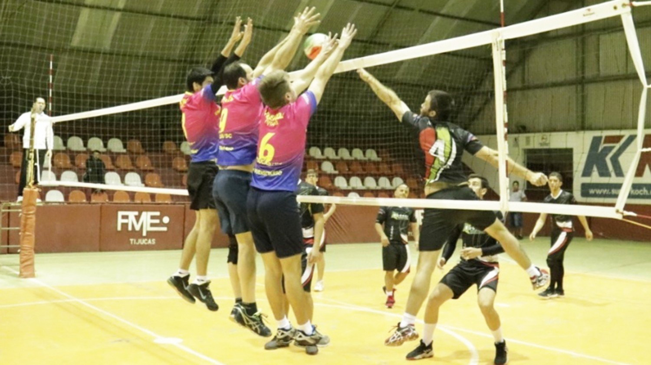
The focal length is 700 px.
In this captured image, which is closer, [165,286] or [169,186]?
[165,286]

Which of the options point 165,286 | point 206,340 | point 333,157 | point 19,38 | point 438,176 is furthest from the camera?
point 333,157

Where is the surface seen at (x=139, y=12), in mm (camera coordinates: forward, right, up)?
(16656, -4413, 4023)

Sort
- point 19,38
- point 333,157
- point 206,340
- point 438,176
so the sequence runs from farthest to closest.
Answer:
point 333,157, point 19,38, point 206,340, point 438,176

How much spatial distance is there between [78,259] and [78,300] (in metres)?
4.75

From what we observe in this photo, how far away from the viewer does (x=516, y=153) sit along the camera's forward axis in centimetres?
2233

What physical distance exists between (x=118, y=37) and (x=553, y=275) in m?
11.9

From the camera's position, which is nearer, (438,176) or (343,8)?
(438,176)

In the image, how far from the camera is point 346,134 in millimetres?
21734

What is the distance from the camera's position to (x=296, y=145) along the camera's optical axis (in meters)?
5.17

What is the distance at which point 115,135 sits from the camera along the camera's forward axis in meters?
18.6

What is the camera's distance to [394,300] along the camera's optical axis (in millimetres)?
9219

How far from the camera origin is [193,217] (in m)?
15.5

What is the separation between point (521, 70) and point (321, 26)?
728 centimetres

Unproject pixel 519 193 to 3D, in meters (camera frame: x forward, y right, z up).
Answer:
(20.14, 5.56, -0.30)

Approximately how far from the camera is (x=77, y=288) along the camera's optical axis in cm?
980

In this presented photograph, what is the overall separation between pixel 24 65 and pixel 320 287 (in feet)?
35.5

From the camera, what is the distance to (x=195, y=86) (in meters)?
6.22

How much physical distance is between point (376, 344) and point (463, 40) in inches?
122

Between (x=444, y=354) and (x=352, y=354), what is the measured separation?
2.72 ft

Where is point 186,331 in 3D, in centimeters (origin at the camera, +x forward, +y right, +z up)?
(709, -140, -151)

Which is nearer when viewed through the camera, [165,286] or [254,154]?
[254,154]

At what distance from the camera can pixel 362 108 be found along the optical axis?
2180cm
